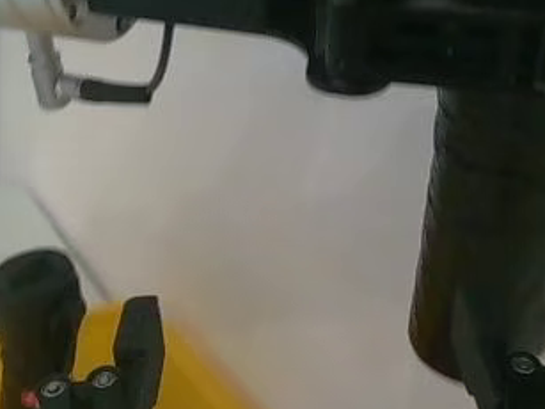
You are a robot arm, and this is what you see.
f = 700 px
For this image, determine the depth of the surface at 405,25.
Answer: Its depth is about 5.6 in.
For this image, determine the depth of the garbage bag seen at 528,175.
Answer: Its depth is about 6.3 in.
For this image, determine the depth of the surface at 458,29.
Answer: Its depth is about 5.5 in.
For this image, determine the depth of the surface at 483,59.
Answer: Its depth is about 5.6 in.
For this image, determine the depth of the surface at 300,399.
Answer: Its depth is about 16.1 in.
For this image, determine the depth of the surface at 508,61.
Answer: Its depth is about 5.6 in.
